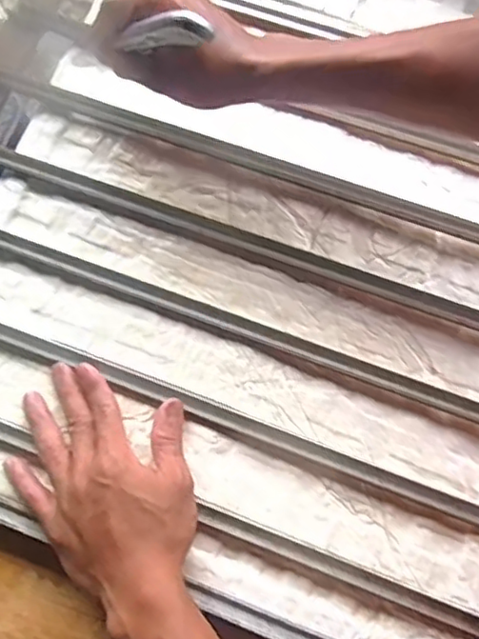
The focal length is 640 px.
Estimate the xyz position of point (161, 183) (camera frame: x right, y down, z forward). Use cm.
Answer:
(-6.5, -11.5, 54.7)

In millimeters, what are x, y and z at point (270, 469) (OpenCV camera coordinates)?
(24, 110, 474)

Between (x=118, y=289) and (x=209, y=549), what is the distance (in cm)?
20.8

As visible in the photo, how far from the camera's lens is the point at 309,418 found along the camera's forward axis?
48.1cm

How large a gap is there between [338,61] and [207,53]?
0.09 m

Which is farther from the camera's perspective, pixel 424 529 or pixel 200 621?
pixel 424 529

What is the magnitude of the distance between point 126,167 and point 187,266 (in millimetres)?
107

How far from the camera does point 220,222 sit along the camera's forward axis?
0.53 m

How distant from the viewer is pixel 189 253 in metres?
0.53

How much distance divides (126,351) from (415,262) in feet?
0.79

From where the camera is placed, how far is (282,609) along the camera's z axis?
0.45 m

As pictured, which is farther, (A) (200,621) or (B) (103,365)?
(B) (103,365)

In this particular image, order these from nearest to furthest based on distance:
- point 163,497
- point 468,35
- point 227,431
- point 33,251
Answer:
point 468,35
point 163,497
point 227,431
point 33,251

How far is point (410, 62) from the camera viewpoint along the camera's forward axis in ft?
1.32

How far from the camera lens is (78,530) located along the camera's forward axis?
44.0 centimetres

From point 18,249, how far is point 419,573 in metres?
0.40

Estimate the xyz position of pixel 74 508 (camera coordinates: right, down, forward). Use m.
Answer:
(-0.110, 0.127, 0.442)

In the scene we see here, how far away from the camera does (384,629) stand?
0.44m

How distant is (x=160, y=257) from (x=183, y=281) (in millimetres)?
29

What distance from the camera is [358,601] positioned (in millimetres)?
444

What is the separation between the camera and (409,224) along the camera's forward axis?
515 millimetres

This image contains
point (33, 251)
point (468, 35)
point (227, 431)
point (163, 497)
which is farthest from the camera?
point (33, 251)

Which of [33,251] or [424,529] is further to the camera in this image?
[33,251]
